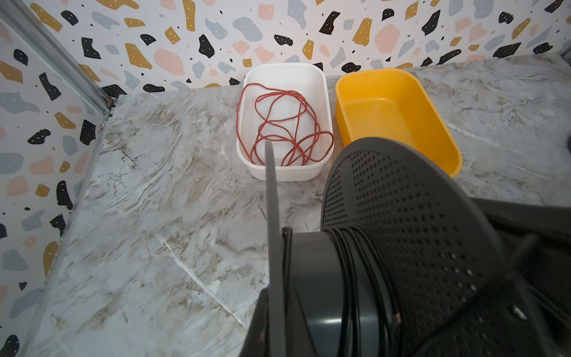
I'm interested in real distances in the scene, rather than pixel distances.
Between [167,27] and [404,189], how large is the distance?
0.51 metres

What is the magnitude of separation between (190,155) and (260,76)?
8.40 inches

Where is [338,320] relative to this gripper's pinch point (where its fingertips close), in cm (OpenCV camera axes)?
(2.8, 0.8, 0.2)

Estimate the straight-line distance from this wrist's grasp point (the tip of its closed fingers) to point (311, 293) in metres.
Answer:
0.02

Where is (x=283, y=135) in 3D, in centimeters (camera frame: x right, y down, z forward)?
(0.4, -10.2, 41.7)

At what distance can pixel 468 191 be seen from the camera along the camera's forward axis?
1.170 feet

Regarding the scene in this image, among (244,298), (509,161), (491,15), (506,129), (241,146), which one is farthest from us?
(491,15)

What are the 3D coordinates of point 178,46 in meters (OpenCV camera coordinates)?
(-0.220, -0.281, 0.425)

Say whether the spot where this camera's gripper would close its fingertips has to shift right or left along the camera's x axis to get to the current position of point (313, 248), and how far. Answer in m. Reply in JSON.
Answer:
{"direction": "right", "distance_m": 0.019}

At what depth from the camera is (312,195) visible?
36.2 cm

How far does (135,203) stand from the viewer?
368 mm

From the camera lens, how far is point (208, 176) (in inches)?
15.20

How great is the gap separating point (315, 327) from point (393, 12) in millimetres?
559

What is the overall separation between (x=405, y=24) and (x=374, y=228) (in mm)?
526

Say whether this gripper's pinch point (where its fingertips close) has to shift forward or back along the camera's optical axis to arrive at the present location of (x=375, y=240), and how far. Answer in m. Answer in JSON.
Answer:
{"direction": "forward", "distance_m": 0.022}

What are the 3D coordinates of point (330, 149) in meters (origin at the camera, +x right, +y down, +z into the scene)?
(0.080, -0.058, 0.325)

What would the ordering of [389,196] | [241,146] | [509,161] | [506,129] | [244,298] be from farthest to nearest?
[506,129], [509,161], [241,146], [244,298], [389,196]

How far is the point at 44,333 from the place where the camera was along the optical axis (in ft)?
0.94

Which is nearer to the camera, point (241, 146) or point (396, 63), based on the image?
point (241, 146)

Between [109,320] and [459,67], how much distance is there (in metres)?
0.85

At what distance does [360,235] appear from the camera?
0.401ft

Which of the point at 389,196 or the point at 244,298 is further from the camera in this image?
the point at 244,298

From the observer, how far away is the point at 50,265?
1.215ft

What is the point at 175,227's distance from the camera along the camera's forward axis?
0.35 meters

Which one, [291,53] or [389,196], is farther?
[291,53]

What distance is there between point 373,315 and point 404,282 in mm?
21

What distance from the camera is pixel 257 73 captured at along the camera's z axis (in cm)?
42.0
